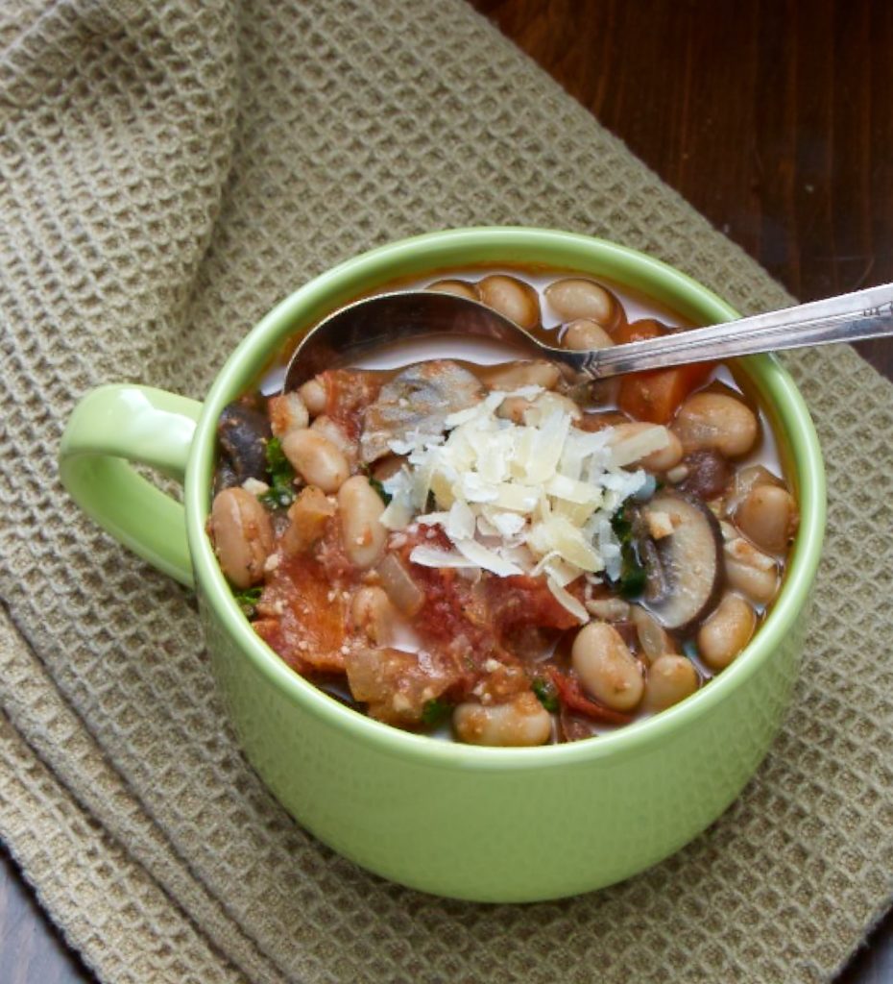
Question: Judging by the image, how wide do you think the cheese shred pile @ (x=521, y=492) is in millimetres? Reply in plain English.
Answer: Approximately 44 mm.

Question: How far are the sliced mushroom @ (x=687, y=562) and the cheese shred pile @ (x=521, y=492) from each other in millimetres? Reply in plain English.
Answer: Approximately 35 mm.

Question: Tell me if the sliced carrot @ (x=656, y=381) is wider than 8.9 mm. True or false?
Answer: True

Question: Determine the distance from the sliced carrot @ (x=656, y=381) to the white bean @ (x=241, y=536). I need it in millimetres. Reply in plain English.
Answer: My estimate is 85 mm.

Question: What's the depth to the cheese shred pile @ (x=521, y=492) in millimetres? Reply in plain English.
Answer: About 425 mm from the camera.

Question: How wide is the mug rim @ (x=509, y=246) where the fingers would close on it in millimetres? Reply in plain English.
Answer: Just about 114 mm.

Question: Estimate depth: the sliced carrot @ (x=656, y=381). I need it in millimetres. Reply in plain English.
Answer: It's about 456 mm away.

